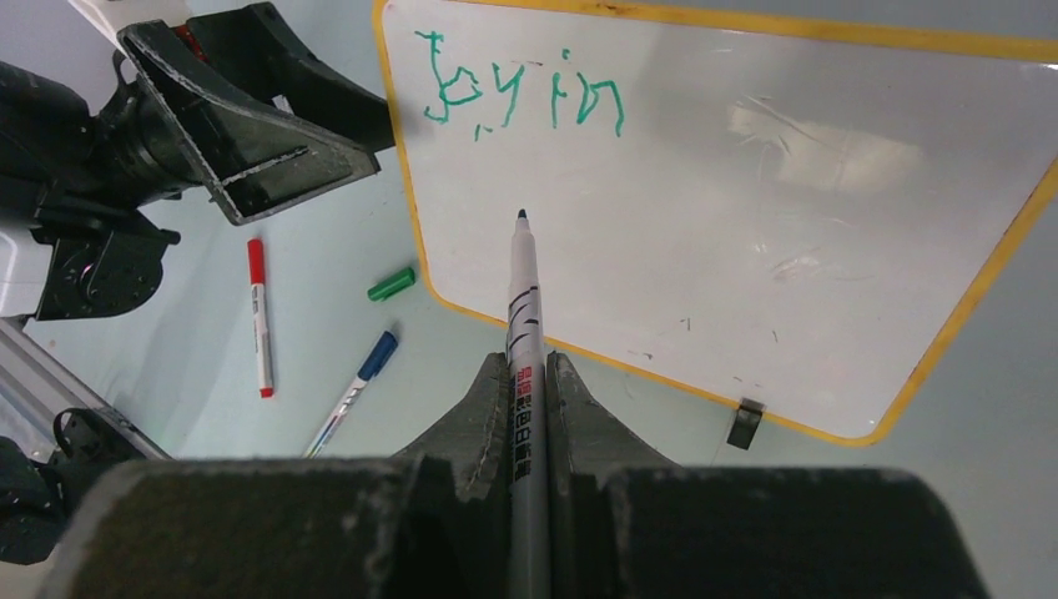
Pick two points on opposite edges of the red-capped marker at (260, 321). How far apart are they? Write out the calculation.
True size ≈ 14.2 cm
Opposite edges: (254, 238), (267, 397)
Apparent size = √((267 − 254)² + (397 − 238)²) = 160 px
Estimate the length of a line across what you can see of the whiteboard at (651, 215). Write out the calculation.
True size ≈ 29.7 cm
Opposite edges: (407, 193), (1013, 248)
Apparent size = √((1013 − 407)² + (248 − 193)²) = 608 px
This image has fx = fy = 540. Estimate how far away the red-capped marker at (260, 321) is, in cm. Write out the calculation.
Distance from the camera = focal length × true size / apparent size = 540 × 14.2 / 160 = 47.9 cm
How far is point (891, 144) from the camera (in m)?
0.202
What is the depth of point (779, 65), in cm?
20.3
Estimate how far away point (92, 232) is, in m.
0.313
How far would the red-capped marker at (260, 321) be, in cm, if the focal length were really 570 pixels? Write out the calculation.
Distance from the camera = focal length × true size / apparent size = 570 × 14.2 / 160 = 50.6 cm
